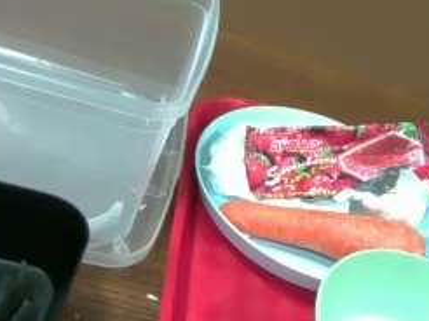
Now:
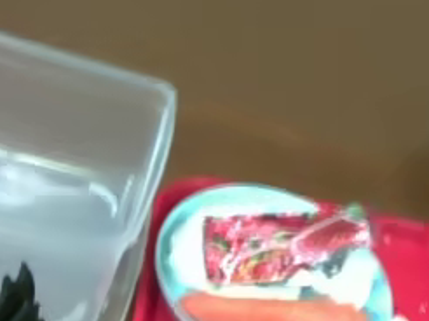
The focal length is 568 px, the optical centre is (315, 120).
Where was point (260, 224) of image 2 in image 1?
[306, 137]
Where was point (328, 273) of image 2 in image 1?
[380, 189]
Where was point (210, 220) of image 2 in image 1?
[252, 131]
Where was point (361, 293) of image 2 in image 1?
[415, 213]
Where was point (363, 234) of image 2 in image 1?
[417, 153]
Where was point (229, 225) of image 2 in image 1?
[272, 137]
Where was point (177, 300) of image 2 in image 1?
[218, 206]
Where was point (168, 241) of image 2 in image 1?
[207, 151]
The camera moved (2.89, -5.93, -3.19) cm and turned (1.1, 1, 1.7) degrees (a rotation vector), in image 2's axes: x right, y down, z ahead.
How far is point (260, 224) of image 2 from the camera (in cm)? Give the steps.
Match in image 1: (306, 137)
Lens distortion: small
Corrected for the turn = (306, 137) rotated by (-1.1, -1, -1.7) degrees = (297, 148)
Shift in y = 148 - 224 = -76 px
Pixels from centre = 148 - 120 = 28 px
Depth = (focal length * move down - pixels from centre * move ahead) / shift = (568 * (-5.93) - 28 * (-3.19)) / (-76) = (-3368.24 - (-89.32)) / (-76) = -3278.92 / (-76) = 43.1 cm
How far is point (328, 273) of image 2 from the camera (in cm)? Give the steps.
Match in image 1: (380, 189)
Lens distortion: small
Corrected for the turn = (380, 189) rotated by (-1.1, -1, -1.7) degrees = (372, 198)
Shift in y = 198 - 273 = -75 px
Pixels from centre = 198 - 120 = 78 px
Depth = (focal length * move down - pixels from centre * move ahead) / shift = (568 * (-5.93) - 78 * (-3.19)) / (-75) = (-3368.24 - (-248.82)) / (-75) = -3119.42 / (-75) = 41.6 cm
